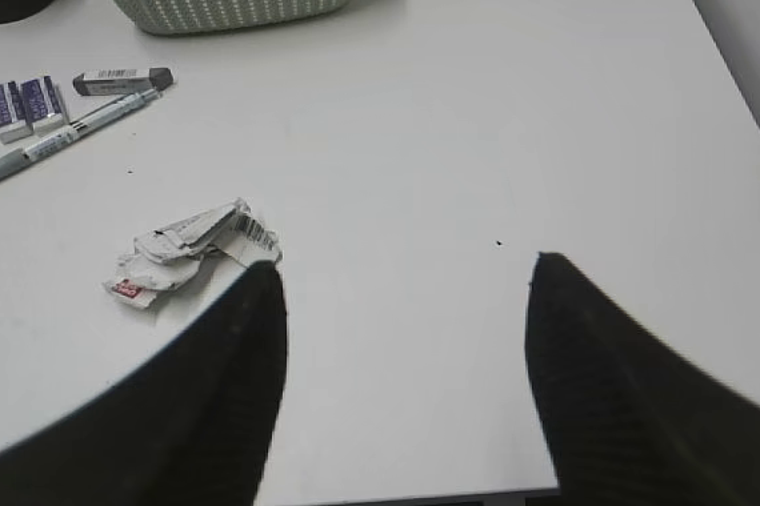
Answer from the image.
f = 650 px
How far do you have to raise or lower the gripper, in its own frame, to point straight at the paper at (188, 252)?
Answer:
Down 11.5cm.
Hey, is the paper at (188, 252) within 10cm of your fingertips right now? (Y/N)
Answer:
N.
